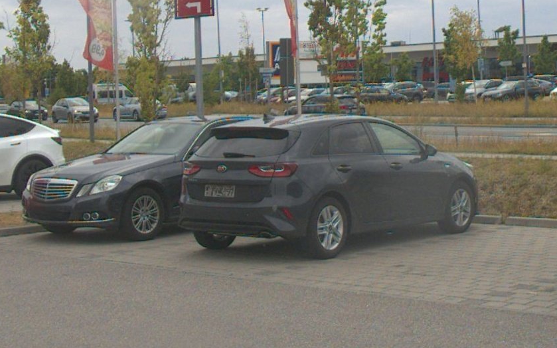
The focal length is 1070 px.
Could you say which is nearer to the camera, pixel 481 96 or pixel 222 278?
pixel 222 278

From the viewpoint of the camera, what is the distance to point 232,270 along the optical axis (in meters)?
10.7

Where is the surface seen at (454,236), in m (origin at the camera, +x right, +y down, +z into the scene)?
(2.12, 0.72, 12.91)

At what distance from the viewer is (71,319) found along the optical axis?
8.38 metres

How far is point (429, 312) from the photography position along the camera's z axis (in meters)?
8.17

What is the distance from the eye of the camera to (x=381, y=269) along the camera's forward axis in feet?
34.3

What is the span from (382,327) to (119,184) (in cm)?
609

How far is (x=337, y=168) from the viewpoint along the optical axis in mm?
11372

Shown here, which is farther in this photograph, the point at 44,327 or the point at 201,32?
the point at 201,32

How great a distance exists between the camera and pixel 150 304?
892cm

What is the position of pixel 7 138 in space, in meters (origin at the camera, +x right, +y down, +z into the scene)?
(-5.01, -0.64, 20.06)

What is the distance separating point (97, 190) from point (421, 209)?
3.90 meters

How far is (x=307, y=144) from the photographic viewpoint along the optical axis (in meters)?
11.2

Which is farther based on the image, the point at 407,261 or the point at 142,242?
the point at 142,242

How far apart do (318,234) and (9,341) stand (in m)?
4.22

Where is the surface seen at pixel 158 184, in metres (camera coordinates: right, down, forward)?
(-1.48, 0.11, 13.35)

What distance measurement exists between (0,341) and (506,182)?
15.8 metres

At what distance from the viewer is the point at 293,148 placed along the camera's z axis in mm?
11119

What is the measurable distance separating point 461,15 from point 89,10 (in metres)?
31.3

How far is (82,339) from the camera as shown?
301 inches

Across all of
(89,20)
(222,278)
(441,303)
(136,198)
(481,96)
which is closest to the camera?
(441,303)

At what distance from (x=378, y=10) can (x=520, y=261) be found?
10121 mm

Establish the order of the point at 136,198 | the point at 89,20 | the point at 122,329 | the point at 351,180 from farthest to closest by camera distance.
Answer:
the point at 89,20
the point at 136,198
the point at 351,180
the point at 122,329
